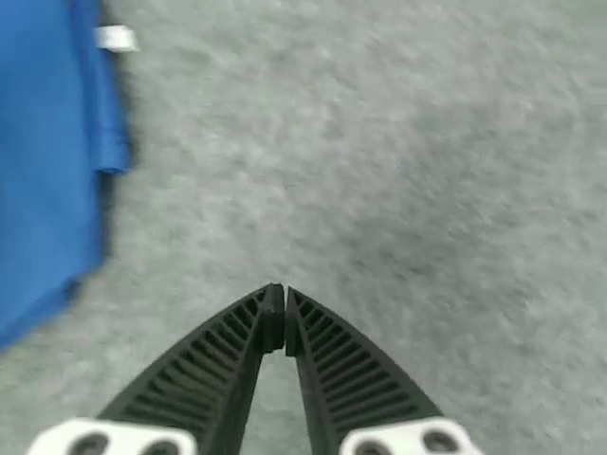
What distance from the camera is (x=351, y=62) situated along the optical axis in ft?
0.778

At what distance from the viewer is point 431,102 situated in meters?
0.235

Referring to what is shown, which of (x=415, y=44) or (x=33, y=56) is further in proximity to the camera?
(x=415, y=44)

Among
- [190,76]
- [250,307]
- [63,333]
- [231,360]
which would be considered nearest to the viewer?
[231,360]

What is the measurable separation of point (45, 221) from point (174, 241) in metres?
0.057

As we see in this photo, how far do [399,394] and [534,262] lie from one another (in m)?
0.165

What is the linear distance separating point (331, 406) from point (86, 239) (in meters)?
0.157

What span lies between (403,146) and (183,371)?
0.569 feet

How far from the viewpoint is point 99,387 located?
19.6 centimetres

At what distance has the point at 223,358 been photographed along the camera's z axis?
0.098m

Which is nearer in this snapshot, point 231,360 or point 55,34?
point 231,360

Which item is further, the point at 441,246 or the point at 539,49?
the point at 539,49

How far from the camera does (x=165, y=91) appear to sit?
22.8 cm

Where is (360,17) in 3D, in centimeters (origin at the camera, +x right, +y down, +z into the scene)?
(2.7, -11.9, 24.3)

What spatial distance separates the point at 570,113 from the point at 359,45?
12.3 cm

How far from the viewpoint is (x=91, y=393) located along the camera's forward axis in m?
0.196

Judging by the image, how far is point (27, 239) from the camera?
19.4 centimetres

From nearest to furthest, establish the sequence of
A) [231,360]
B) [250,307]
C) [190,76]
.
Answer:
1. [231,360]
2. [250,307]
3. [190,76]

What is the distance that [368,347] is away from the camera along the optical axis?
0.335 ft

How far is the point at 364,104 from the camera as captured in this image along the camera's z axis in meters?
0.232

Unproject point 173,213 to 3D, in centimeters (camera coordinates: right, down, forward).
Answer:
(-7.0, -0.7, 21.5)

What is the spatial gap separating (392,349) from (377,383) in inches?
4.75

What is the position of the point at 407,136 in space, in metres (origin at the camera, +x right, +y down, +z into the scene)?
(0.051, -0.049, 0.230)
